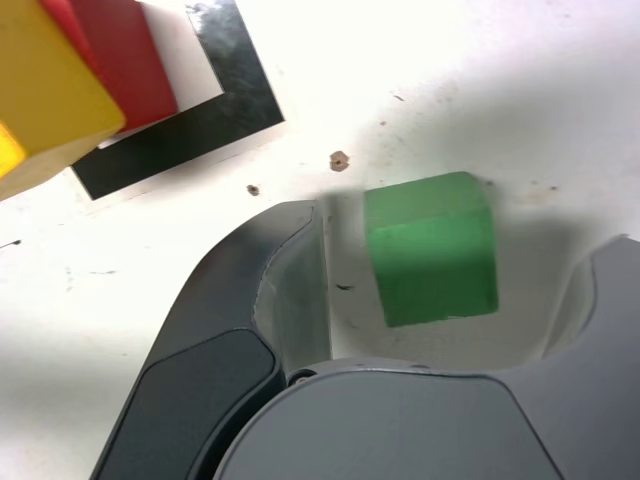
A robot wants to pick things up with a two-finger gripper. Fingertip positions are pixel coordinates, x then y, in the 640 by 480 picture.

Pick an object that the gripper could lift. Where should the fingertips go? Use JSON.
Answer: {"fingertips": [[345, 249], [504, 220]]}

